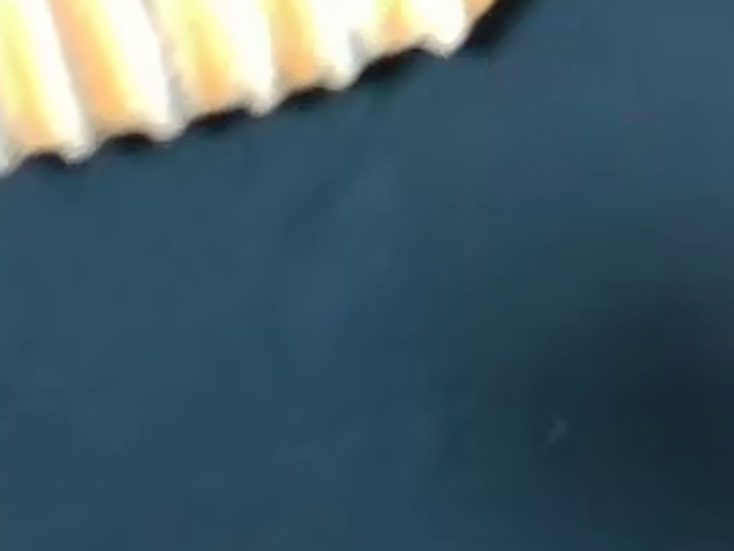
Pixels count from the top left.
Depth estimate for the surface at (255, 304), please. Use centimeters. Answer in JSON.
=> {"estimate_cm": 32.5}
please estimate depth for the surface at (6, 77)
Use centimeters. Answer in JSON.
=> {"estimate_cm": 27.9}
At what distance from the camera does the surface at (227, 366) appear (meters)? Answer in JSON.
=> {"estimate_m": 0.326}
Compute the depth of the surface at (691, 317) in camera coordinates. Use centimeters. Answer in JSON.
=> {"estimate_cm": 33.7}
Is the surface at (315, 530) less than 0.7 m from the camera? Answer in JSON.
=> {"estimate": true}
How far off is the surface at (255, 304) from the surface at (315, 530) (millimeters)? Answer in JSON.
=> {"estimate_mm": 47}
